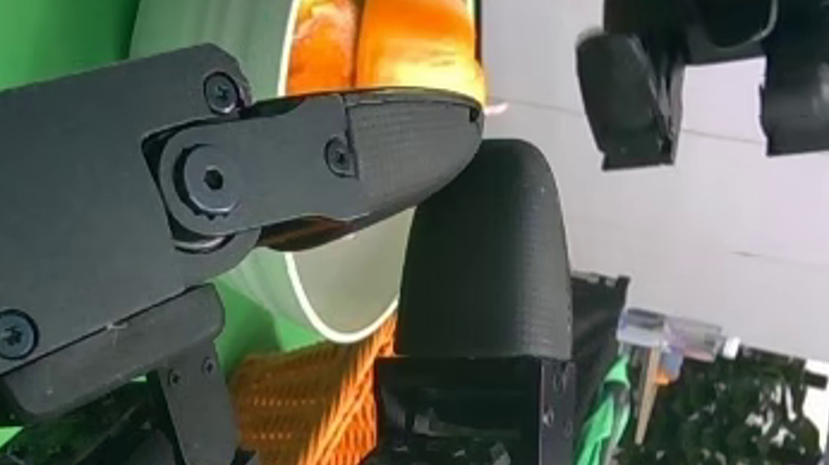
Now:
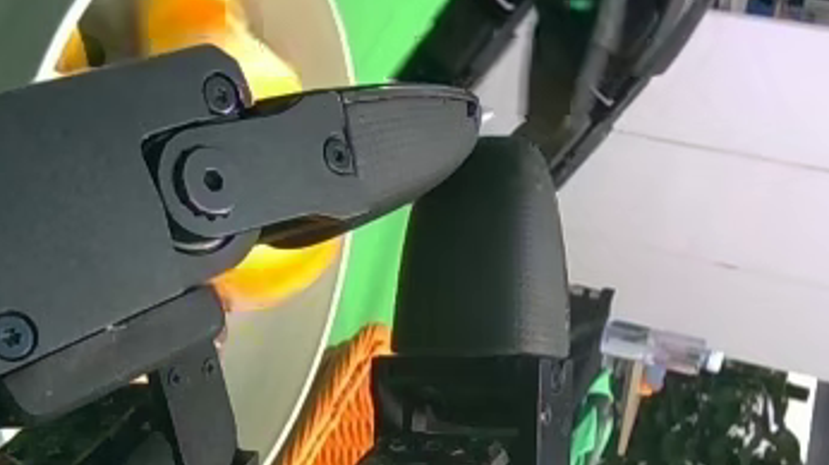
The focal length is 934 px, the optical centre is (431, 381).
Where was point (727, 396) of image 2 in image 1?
[744, 385]
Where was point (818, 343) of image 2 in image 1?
out of view
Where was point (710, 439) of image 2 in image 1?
[728, 428]
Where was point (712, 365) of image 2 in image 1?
[729, 351]
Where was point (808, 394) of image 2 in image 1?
[827, 381]
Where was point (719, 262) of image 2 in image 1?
[736, 250]
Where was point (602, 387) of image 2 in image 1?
[619, 374]
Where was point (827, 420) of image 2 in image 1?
out of view
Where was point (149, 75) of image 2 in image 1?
on the gripper
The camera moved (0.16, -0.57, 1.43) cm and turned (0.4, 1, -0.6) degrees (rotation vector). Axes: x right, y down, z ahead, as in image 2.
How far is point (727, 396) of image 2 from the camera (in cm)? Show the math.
Match in image 1: (744, 385)
Lens distortion: small
Corrected for the turn = (744, 385) rotated by (-0.4, -1, 0.6) degrees = (726, 395)
Disparity in x = 726 - 727 = -1 px, too small to triangulate
Depth by eye ≈ 459.7 cm
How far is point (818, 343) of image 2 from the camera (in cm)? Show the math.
Match in image 1: out of view, so can't triangulate
Depth by eye ≈ 291.6 cm
